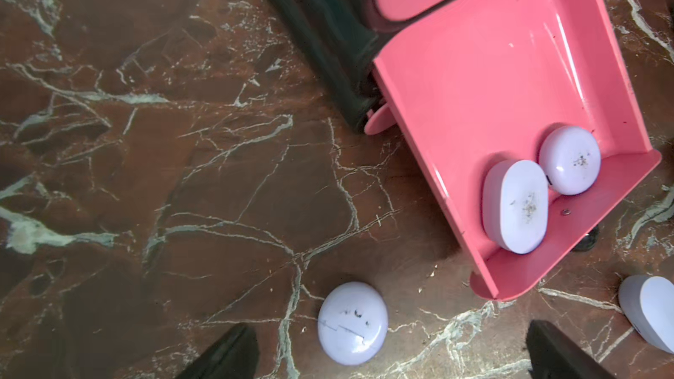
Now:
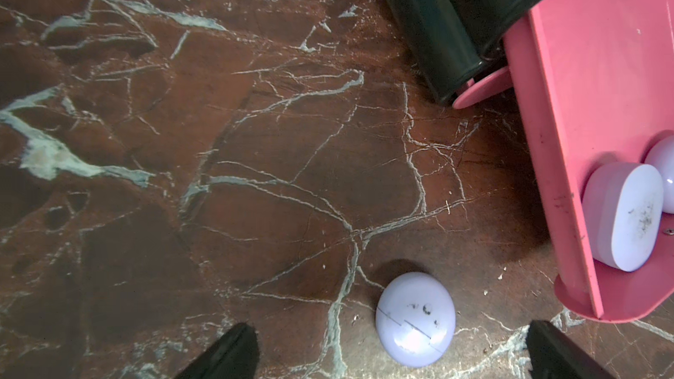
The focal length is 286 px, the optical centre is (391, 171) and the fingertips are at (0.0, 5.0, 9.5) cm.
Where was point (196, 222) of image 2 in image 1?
[157, 269]
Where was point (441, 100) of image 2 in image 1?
[355, 130]
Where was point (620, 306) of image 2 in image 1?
[514, 284]
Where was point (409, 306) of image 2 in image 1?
[342, 313]
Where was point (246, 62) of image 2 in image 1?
[188, 125]
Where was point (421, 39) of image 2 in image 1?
[326, 83]
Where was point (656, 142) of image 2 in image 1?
[547, 136]
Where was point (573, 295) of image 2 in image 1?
[478, 280]
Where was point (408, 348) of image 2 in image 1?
[345, 349]
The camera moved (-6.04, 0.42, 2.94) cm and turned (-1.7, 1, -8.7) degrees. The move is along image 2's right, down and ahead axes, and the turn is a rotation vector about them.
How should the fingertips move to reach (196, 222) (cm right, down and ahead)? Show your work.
In image 1: (157, 269)
Lens distortion: small
With the camera's turn undone = (157, 269) rotated by (1.7, -1, 8.7) degrees = (139, 224)
Disparity in x = 139 - 196 = -57 px
Pixels from centre = 139 - 391 = -252 px
Depth = (focal length * move right - pixels from centre * move ahead) / disparity = (286 * (-6.04) - (-252) * 2.94) / (-57) = (-1727.44 - (-740.88)) / (-57) = -986.56 / (-57) = 17.3 cm
Right of the camera ≈ -11.8 cm
Down from the camera ≈ 2.9 cm
Offset = (right, down, depth) - fingertips = (-11.8, 2.9, 17.3) - (0.0, 5.0, 9.5) = (-11.8, -2.1, 7.8) cm
Between the fingers? no
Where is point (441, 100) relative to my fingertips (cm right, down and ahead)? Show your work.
In image 1: (355, 130)
Lens distortion: small
With the camera's turn undone = (355, 130) rotated by (1.7, -1, 8.7) degrees = (357, 116)
Disparity in x = 357 - 441 = -84 px
Pixels from centre = 357 - 391 = -34 px
Depth = (focal length * move right - pixels from centre * move ahead) / disparity = (286 * (-6.04) - (-34) * 2.94) / (-84) = (-1727.44 - (-99.96)) / (-84) = -1627.48 / (-84) = 19.4 cm
Right of the camera ≈ 3.4 cm
Down from the camera ≈ -4.5 cm
Offset = (right, down, depth) - fingertips = (3.4, -4.5, 19.4) - (0.0, 5.0, 9.5) = (3.4, -9.5, 9.9) cm
Between the fingers? no
